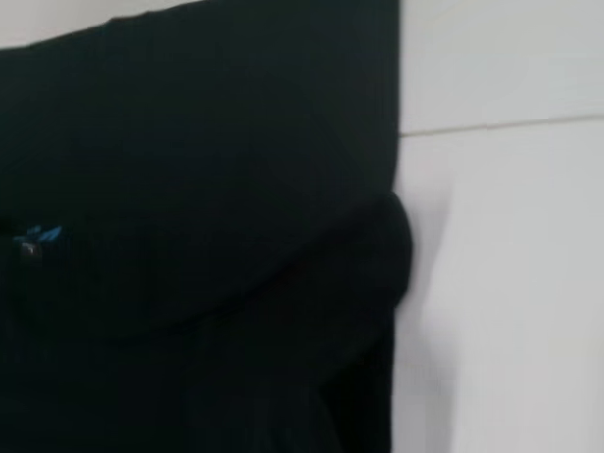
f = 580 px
Can you tell if the surface at <312, 59> is closer to the camera than the surface at <188, 353>? Return a boolean. Answer: false
Which sits in front relative to the camera, the surface at <247, 232> or the surface at <128, 73>? Answer: surface at <247, 232>
How much distance separates the camera from the surface at <222, 382>? (Unit: inches) A rough figure will do. Just the number. Answer: 13
Compute the depth of the surface at <249, 282> in camera coordinates. (Unit: inches) A rough figure will do. Just the number. Answer: 14
